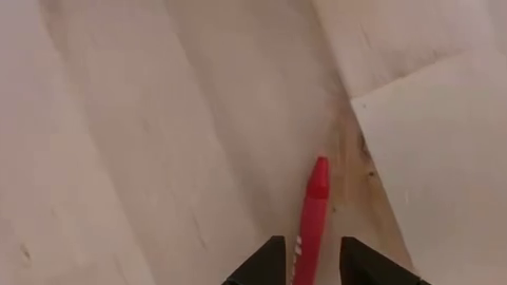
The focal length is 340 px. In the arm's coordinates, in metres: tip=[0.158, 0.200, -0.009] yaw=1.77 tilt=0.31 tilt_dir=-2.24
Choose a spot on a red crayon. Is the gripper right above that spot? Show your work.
Red crayon: pixel (313, 215)
Where the gripper would land: (318, 244)
Offset right in the picture ≈ -0.001 m
Offset up in the picture ≈ 0.009 m
Picture right, in the arm's axes = (cos(yaw), sin(yaw)) = (cos(1.77), sin(1.77)) = (-0.198, 0.980)
Picture up, in the arm's axes = (-sin(yaw), cos(yaw)) = (-0.980, -0.198)
Move = offset right × picture right + offset up × picture up = -0.001 × (-0.198, 0.980) + 0.009 × (-0.980, -0.198) = (-0.009, -0.003) m
Goal = tip + move = (0.158, 0.200) + (-0.009, -0.003) = (0.149, 0.197) m
Length of the move = √((-0.009)² + (-0.003)²) = 0.009 m
Lined up (within 0.02 m)? 0.009 < 0.02, so yes
